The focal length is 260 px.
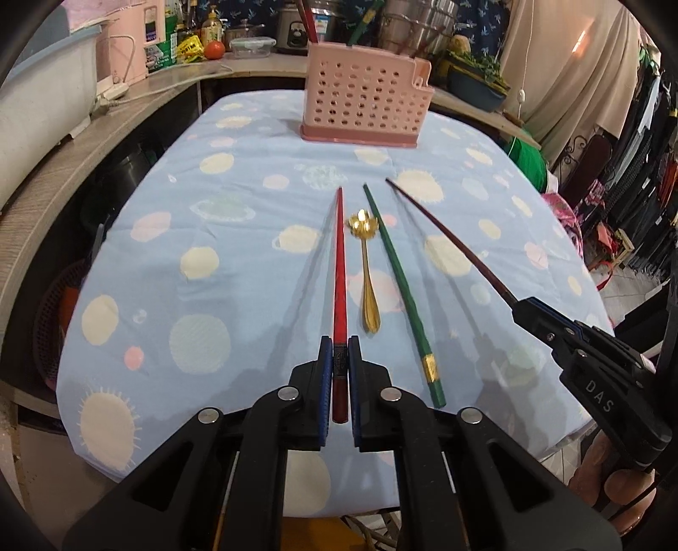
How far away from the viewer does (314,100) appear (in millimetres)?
291

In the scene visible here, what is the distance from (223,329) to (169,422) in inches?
3.15

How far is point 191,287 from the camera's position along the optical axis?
0.183m

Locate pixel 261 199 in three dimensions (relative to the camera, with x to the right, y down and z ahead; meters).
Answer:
(-0.080, -0.077, 0.250)

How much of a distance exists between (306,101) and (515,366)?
0.396 meters

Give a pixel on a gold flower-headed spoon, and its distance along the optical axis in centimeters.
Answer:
(368, 271), 21.8 centimeters

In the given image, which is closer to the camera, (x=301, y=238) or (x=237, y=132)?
(x=301, y=238)

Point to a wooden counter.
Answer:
(64,170)

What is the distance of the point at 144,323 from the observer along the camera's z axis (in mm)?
158

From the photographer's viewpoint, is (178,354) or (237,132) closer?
(178,354)

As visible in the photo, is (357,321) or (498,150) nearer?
(357,321)

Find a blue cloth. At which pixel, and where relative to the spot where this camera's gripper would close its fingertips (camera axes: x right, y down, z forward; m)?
(237, 237), offset (-0.090, -0.068, 0.087)

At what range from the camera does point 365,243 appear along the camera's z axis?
0.777 feet

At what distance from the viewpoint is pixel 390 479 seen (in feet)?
0.419

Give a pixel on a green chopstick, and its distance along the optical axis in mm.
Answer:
(398, 280), 217 mm

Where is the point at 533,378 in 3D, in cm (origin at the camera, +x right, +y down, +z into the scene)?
(18.0, 9.6, 17.9)

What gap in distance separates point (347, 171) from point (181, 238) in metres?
0.203

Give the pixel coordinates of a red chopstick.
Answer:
(339, 263)

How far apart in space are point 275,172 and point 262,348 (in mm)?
205

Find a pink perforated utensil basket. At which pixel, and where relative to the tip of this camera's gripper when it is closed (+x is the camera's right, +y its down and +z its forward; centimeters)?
(365, 104), offset (3.4, -26.8, 17.0)

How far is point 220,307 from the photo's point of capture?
0.179m

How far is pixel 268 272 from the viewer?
20.3cm

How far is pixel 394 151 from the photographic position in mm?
352
